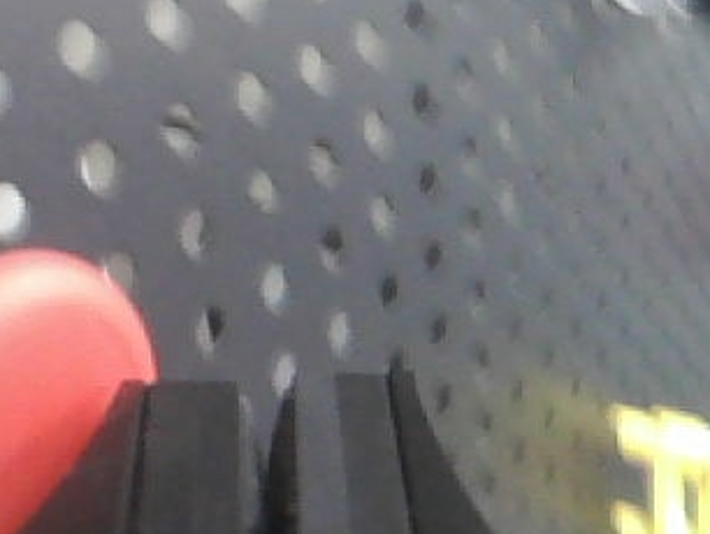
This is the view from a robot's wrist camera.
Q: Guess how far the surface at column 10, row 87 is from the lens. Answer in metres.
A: 0.139 metres
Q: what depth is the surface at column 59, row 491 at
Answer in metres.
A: 0.089 metres
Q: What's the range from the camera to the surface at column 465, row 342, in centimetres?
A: 24.7 centimetres
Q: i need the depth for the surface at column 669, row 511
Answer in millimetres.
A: 321 millimetres
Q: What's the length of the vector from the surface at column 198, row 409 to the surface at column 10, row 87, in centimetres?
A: 5.8 centimetres
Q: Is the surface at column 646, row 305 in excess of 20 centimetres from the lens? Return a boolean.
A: true
